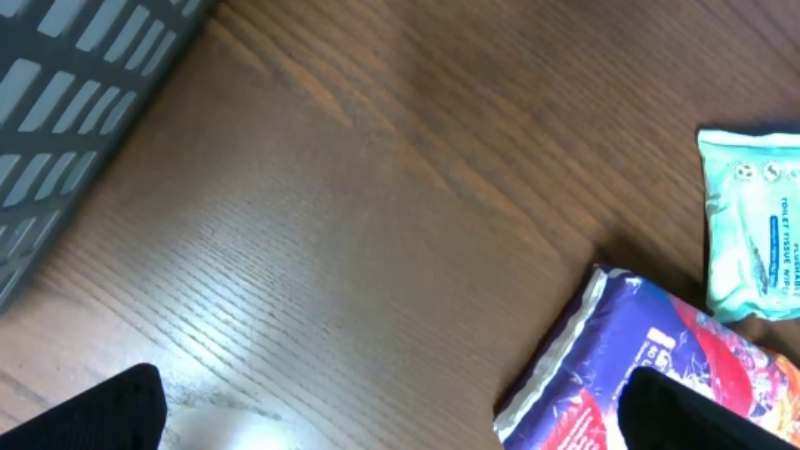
To grab the green packet at (772,170), do I steer left or right? Tell me briefly.
For the green packet at (772,170), it's right.

How much reach is still needed along the approach axis to get level with the green packet at (772,170)? Tell me briefly.
About 20.6 cm along the axis.

